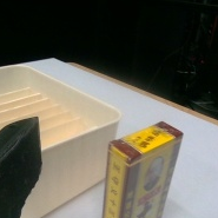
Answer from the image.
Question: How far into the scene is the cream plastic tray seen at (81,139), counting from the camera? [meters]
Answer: Estimated at 0.245 m.

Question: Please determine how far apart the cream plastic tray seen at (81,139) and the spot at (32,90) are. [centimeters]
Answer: 20.2 cm or so.

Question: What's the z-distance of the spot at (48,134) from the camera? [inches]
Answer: Somewhere near 12.0 in.

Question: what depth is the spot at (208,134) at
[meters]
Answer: 0.442 m from the camera.

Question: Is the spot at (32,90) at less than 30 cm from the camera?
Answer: No

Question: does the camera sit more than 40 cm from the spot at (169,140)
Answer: No

